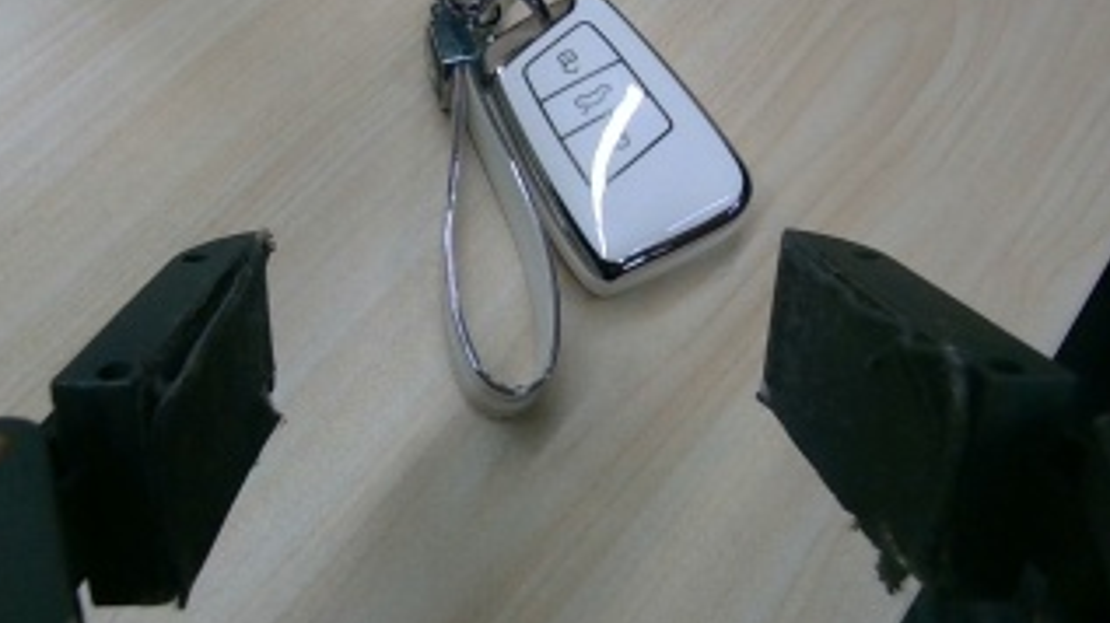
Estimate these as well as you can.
Question: Tell me the width of the white-and-chrome car key fob at pixel (635, 173) in the real world. Measure in mm.
Answer: About 38mm.

